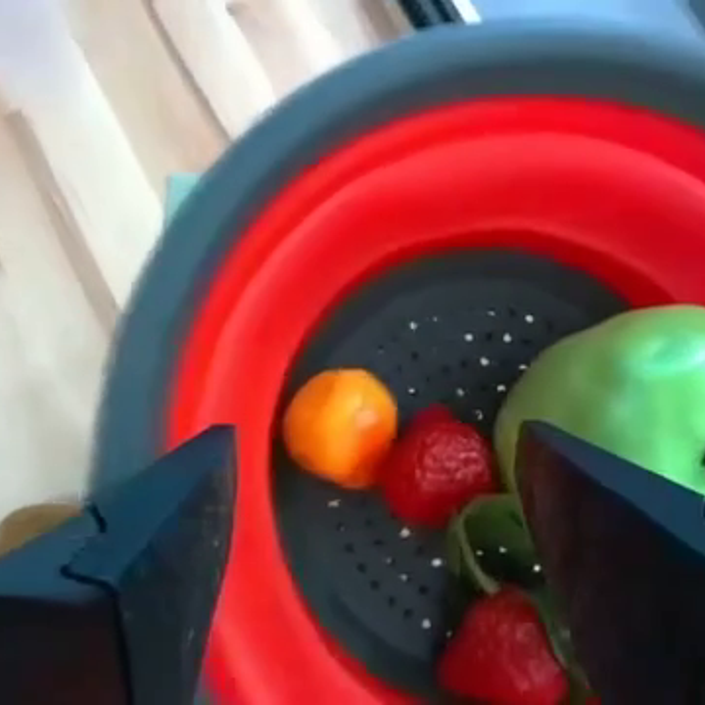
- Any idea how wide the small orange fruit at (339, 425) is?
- The real-world width of the small orange fruit at (339, 425) is close to 3.0 cm.
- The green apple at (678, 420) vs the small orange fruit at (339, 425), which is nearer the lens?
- The green apple at (678, 420) and the small orange fruit at (339, 425) differ in depth, and the closer of them is the green apple.
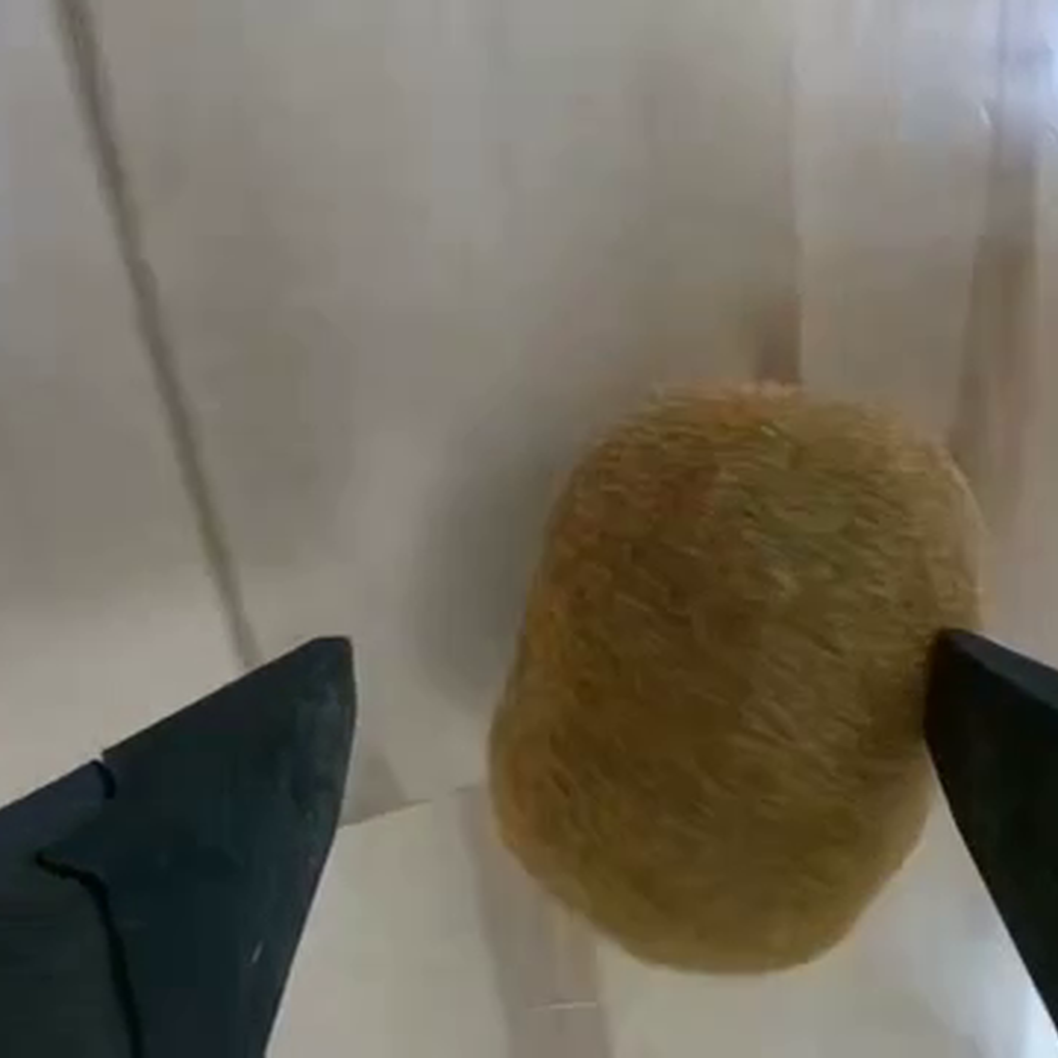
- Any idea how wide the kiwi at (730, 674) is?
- The real-world width of the kiwi at (730, 674) is close to 4.5 cm.
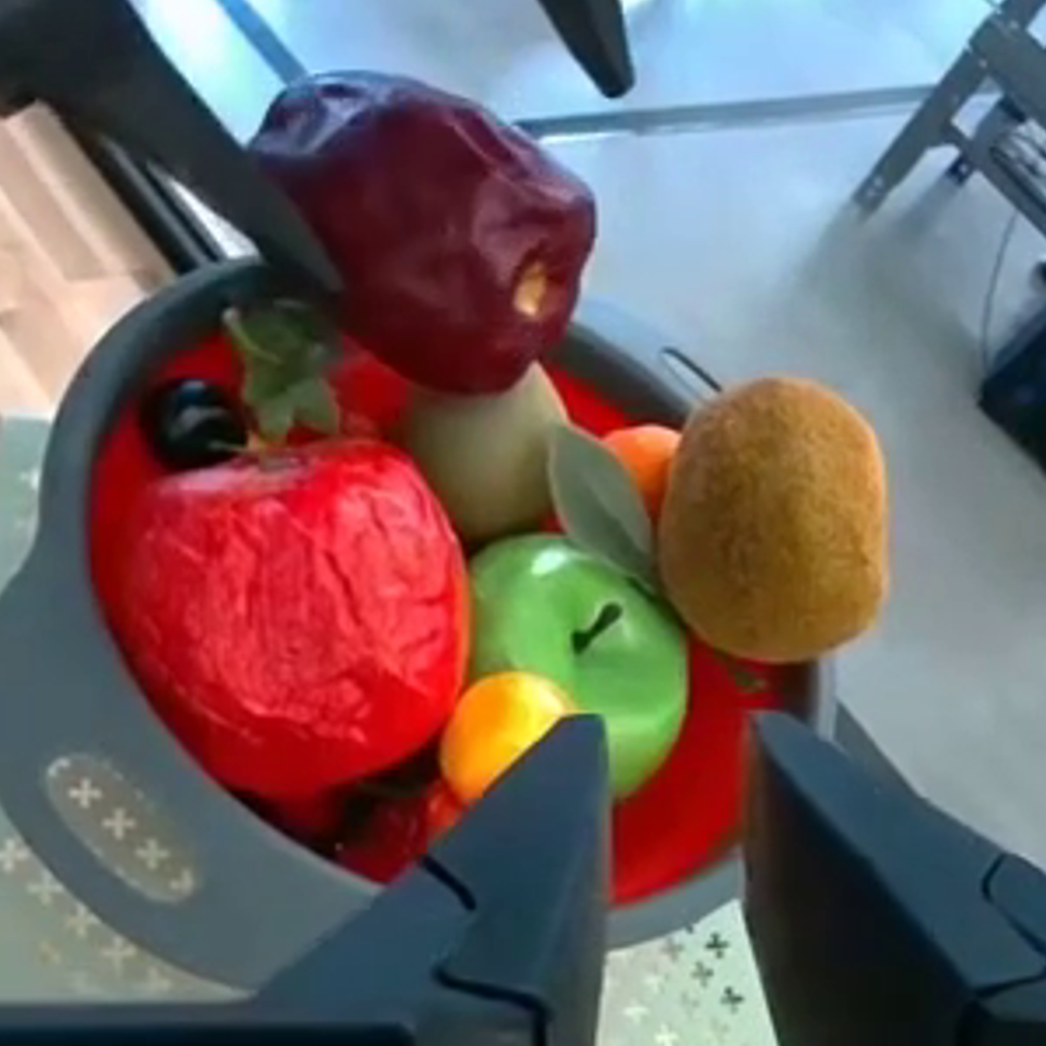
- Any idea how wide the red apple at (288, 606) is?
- The real-world width of the red apple at (288, 606) is close to 6.8 cm.
